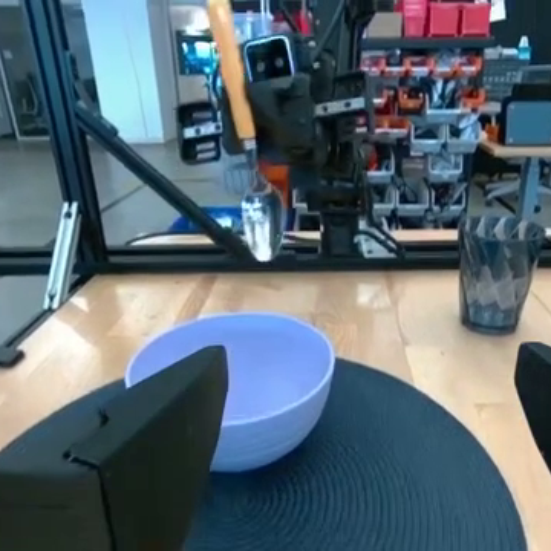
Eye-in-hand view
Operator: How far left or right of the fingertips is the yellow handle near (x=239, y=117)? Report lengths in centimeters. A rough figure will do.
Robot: left by 7cm
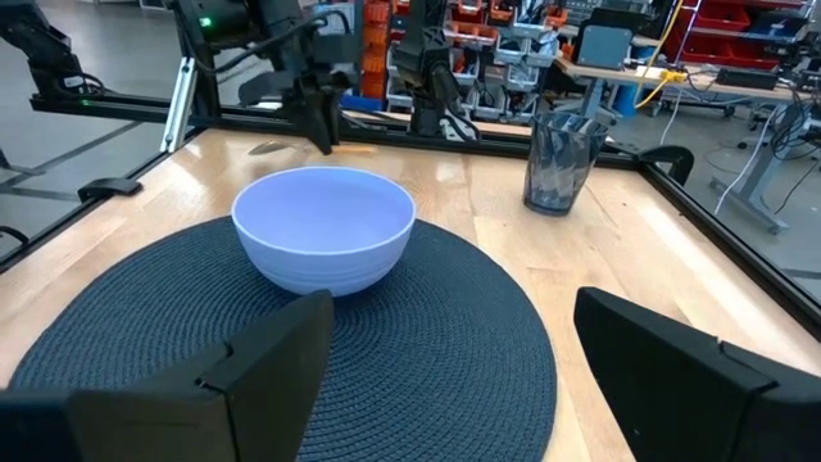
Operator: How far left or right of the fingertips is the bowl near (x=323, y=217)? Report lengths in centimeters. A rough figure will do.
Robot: left by 10cm
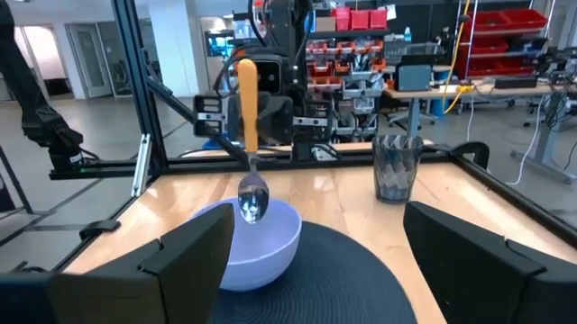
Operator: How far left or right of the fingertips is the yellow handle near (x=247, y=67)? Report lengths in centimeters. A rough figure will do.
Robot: left by 5cm
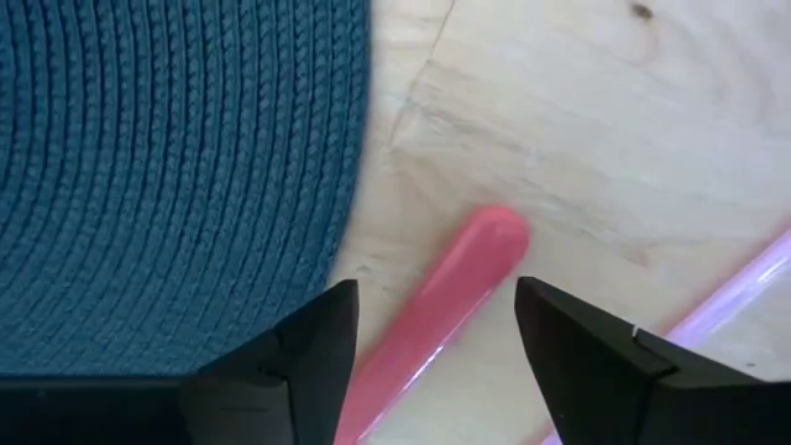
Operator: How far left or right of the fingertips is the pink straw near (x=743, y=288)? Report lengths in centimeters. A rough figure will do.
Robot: right by 9cm
